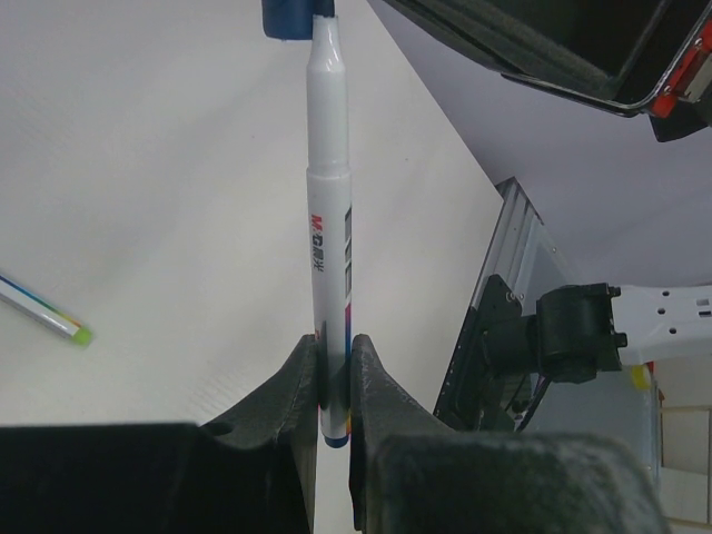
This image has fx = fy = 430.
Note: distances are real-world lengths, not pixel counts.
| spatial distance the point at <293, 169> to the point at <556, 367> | 0.308 m |
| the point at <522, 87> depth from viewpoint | 0.566 m |
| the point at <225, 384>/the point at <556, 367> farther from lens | the point at <556, 367> |
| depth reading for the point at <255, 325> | 0.319 m |
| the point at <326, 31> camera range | 0.082 m |
